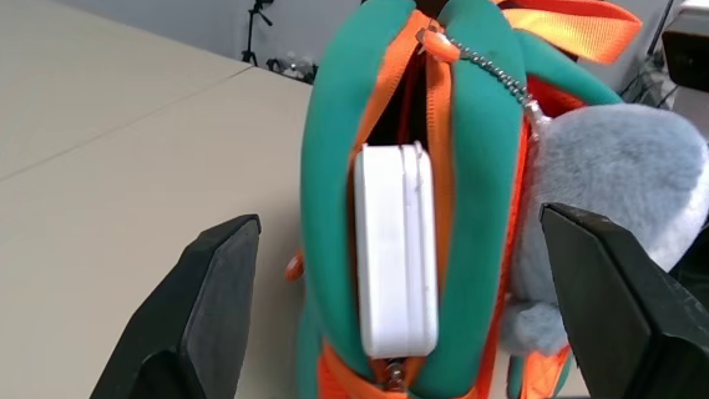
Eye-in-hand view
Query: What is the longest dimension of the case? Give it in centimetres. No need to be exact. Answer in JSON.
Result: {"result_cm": 8}
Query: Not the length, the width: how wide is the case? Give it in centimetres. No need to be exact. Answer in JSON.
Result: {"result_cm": 3}
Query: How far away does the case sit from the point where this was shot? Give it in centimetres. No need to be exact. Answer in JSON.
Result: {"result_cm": 19}
